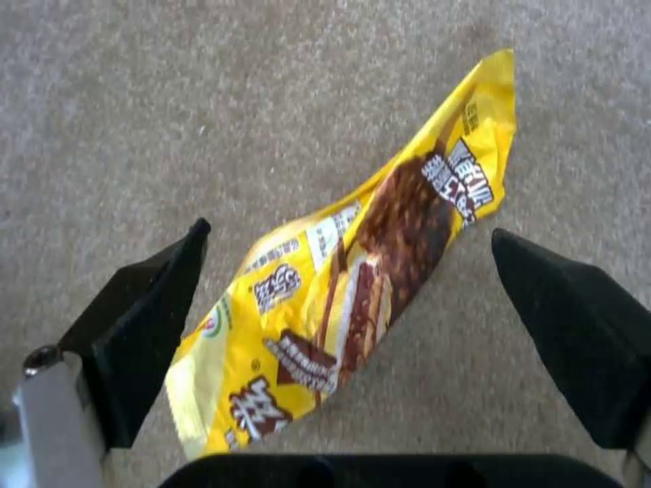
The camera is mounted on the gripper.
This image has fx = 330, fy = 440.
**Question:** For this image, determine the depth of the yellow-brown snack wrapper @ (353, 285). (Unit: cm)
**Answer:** 16.7 centimeters

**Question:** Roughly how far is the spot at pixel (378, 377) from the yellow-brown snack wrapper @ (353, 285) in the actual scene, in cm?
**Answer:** 3.9 centimeters

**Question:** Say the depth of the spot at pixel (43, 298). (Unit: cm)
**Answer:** 19.0 centimeters

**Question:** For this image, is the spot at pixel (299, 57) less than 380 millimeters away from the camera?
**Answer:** yes

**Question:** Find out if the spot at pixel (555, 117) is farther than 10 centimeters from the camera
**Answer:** yes

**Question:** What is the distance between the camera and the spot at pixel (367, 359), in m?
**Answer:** 0.173 meters

